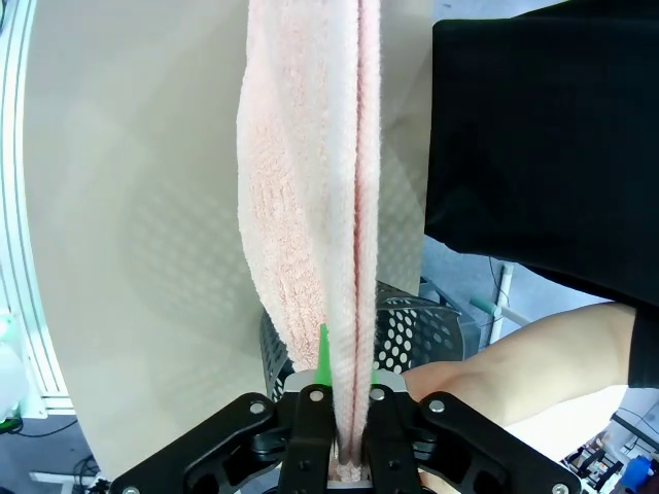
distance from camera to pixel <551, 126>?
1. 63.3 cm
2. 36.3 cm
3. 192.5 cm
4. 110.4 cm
2.
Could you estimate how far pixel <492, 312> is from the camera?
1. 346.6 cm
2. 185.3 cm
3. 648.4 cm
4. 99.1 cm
2.
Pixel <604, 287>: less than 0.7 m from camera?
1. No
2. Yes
2.
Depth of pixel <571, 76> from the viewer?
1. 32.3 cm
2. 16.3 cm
1.
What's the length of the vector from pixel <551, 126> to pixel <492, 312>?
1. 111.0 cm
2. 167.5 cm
2.
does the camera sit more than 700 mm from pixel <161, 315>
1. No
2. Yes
1.
